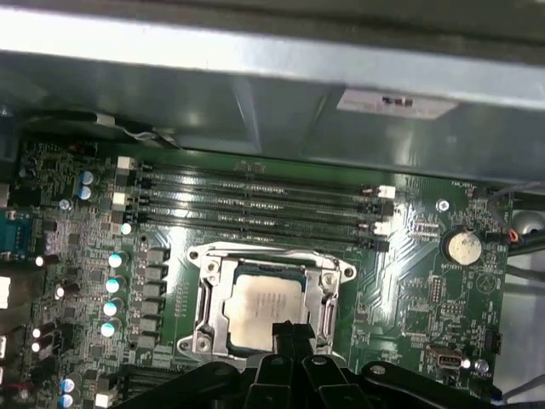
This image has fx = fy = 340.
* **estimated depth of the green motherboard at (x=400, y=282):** 21 cm
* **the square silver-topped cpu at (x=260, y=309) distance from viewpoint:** 20 cm
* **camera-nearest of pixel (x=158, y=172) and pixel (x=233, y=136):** pixel (x=233, y=136)
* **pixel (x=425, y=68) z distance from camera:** 6 cm
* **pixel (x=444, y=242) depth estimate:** 20 cm
